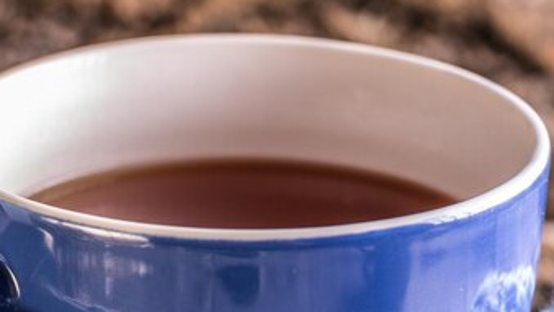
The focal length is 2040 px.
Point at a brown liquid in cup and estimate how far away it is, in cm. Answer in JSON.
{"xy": [244, 195], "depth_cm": 39.9}
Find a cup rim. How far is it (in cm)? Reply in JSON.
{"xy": [259, 234], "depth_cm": 32.1}
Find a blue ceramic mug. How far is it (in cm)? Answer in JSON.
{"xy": [219, 285], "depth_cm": 32.4}
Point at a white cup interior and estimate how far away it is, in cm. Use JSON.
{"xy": [242, 118], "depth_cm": 40.8}
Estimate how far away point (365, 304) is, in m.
0.330
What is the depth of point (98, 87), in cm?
39.8
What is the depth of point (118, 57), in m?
0.398
